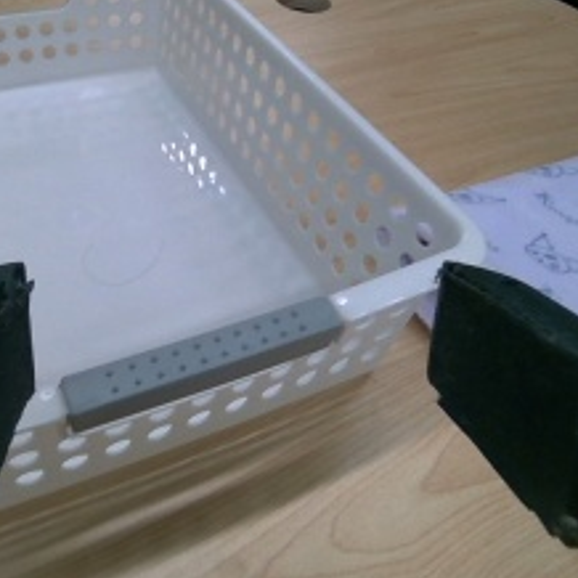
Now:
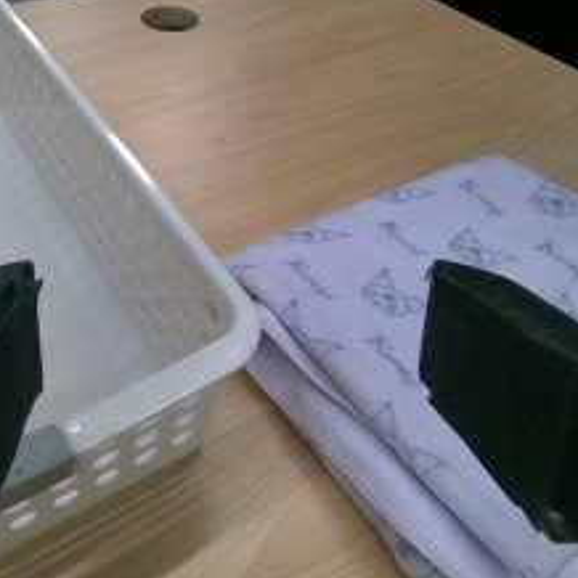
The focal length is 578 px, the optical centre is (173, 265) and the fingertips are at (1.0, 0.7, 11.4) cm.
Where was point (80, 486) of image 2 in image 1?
[287, 380]
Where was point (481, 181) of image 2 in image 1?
out of view
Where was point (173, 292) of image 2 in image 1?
[371, 222]
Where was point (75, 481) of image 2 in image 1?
[288, 373]
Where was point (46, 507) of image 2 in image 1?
[256, 395]
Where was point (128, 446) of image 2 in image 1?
[338, 348]
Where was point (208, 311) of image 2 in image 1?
[417, 235]
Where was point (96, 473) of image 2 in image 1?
[304, 369]
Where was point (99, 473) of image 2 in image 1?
[305, 370]
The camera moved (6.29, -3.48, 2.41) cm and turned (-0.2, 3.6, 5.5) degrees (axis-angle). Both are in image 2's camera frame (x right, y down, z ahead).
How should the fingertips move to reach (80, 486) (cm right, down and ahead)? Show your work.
Match in image 1: (287, 380)
Lens distortion: small
With the camera's turn undone = (287, 380) rotated by (0.2, -3.6, -5.5) degrees = (260, 367)
Shift in x = 260 - 80 = 180 px
Pixels from centre = 260 - 173 = 87 px
Depth = (focal length * move right - pixels from centre * move ahead) / shift = (578 * 6.29 - 87 * 2.41) / 180 = (3635.62 - 209.67) / 180 = 3425.95 / 180 = 19.0 cm
Right of the camera = (x - centre x) * depth / focal length = (80 - 173) * 19.0 / 578 = -3.1 cm
Down from the camera = (y - centre y) * depth / focal length = (486 - 265) * 19.0 / 578 = 7.3 cm
Offset = (right, down, depth) - fingertips = (-3.1, 7.3, 19.0) - (1.0, 0.7, 11.4) = (-4.1, 6.6, 7.6) cm
Would closing now pinch that exact spot? no
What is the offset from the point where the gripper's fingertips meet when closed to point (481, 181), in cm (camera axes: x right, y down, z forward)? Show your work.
Match in image 1: out of view, so can't triangulate
Depth by eye ~ 30.4 cm
Right of the camera ~ 16.4 cm
Down from the camera ~ -4.5 cm
Offset = (right, down, depth) - fingertips = (16.4, -4.5, 30.4) - (1.0, 0.7, 11.4) = (15.4, -5.2, 19.0) cm
Would closing now pinch that exact spot? no
